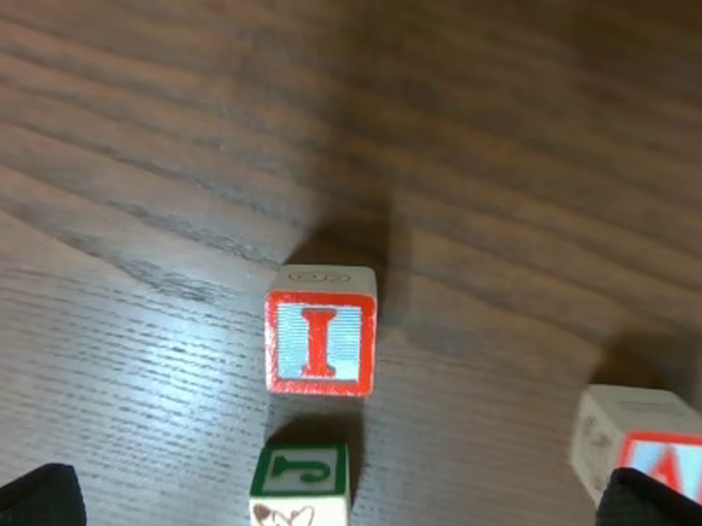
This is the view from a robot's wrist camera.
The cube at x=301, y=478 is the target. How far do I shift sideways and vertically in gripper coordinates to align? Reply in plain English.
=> To line the gripper up with the cube at x=301, y=478 in its own frame, it should move 1.0 cm to the left and 5.7 cm down.
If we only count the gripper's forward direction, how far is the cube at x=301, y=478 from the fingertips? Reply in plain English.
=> Measured along the approach axis, the fingertips are short of the cube at x=301, y=478 by 6.3 cm.
